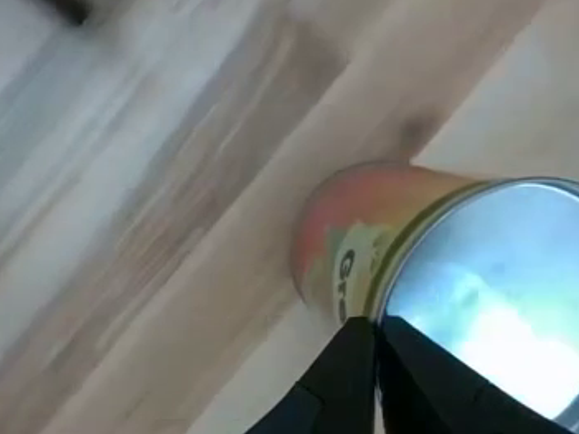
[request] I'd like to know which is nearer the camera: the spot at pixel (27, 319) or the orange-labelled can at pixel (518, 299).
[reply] The orange-labelled can at pixel (518, 299).
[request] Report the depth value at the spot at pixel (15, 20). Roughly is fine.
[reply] About 0.20 m.
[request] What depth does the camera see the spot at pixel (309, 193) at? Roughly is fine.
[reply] About 0.21 m.
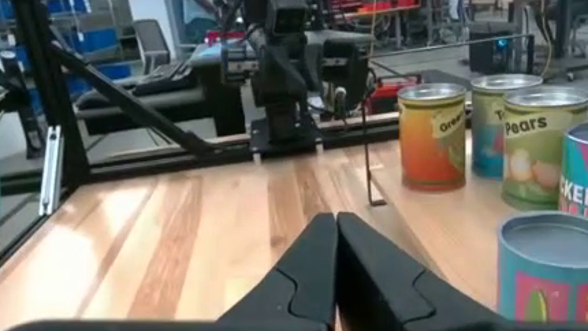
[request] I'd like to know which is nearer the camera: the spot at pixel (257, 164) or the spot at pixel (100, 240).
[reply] The spot at pixel (100, 240).
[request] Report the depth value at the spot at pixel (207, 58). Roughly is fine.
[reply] About 1.11 m.
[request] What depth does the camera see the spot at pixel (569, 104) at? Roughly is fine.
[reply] About 0.36 m.
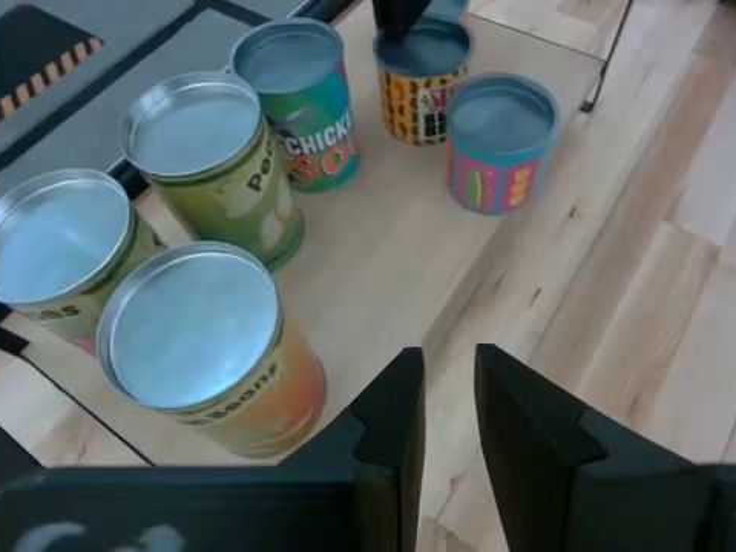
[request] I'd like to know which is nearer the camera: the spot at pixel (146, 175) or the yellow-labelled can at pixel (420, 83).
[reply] The spot at pixel (146, 175).
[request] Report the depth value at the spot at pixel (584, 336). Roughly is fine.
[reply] About 0.32 m.
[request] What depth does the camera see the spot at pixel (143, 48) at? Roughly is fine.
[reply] About 1.97 m.
